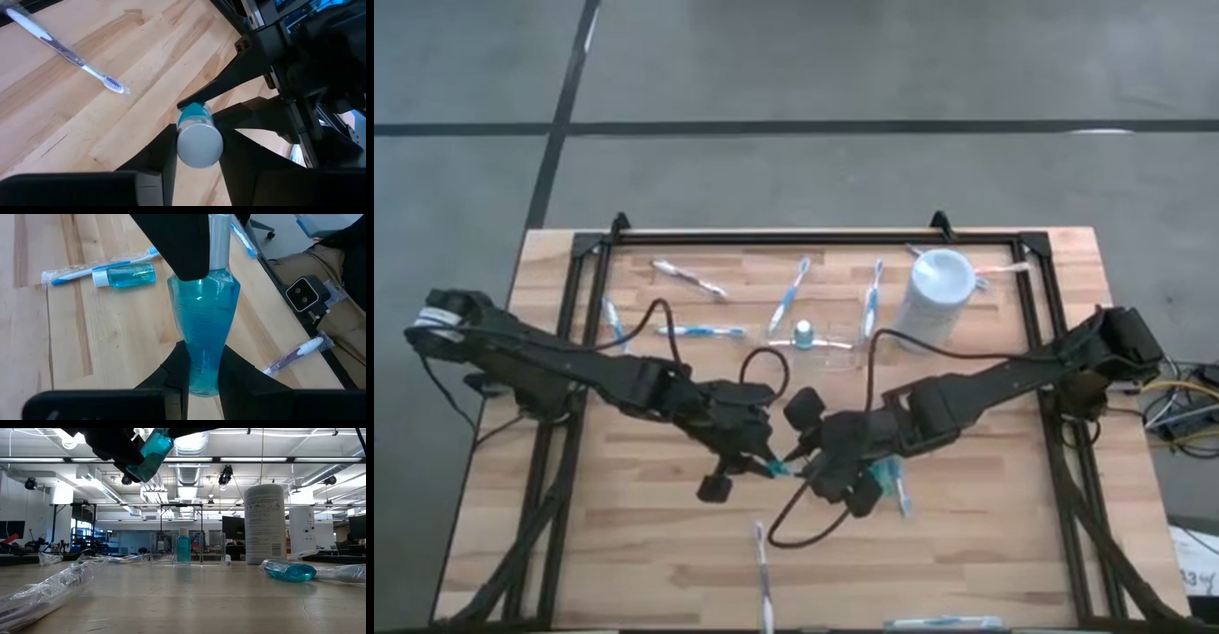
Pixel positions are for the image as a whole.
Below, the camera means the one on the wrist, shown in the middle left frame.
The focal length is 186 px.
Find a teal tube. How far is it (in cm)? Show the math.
Pixel: (204, 333)
Edge pixels: (173, 310), (237, 301)
Span in the image = √((237 − 173)² + (310 − 301)²) = 65 px
True span ≈ 2.9 cm
Distance from the camera = focal length × true span ÷ span in the image = 186 × 2.9 ÷ 65 = 8.3 cm
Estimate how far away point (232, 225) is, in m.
0.39
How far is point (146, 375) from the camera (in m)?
0.23
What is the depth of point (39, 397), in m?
0.04
